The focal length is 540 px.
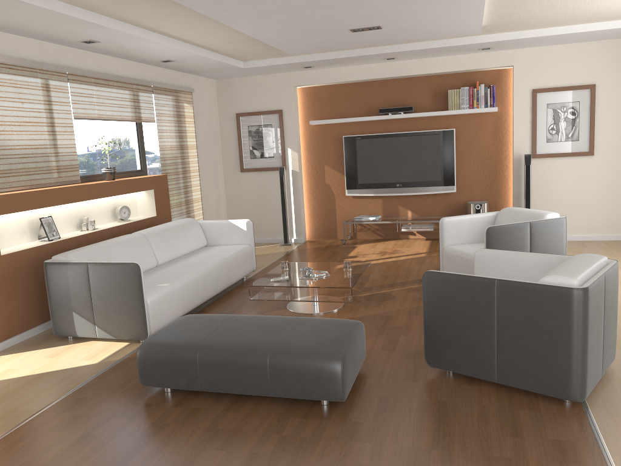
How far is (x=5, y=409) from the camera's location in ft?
10.5

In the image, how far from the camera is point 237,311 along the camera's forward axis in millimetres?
4877

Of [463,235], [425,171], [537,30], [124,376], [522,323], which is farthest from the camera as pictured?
[425,171]

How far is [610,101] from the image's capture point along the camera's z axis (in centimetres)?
673

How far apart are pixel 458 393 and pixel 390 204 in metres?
5.09

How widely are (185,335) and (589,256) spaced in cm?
245

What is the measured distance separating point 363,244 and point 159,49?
12.5ft

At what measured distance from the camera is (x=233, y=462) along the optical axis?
8.28 ft

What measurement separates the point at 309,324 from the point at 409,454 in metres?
1.06

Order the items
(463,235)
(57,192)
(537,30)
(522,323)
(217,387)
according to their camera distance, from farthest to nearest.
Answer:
(537,30), (463,235), (57,192), (217,387), (522,323)

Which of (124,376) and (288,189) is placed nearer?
(124,376)

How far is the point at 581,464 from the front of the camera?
2347 mm

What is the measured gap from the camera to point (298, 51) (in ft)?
20.2

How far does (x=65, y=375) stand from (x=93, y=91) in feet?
9.94

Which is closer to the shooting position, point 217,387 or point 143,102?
point 217,387

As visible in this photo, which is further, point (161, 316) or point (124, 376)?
point (161, 316)

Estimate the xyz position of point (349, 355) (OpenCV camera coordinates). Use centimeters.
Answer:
(21, 68, 299)

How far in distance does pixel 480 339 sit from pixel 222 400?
5.05 feet

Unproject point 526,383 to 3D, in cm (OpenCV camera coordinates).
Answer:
(118, 82, 293)

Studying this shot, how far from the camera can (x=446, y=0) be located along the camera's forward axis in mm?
4270

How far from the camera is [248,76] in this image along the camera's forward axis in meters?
7.95

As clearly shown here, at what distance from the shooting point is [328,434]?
2.72 metres

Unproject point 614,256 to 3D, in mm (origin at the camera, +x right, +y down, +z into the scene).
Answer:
(3430, 271, 6078)
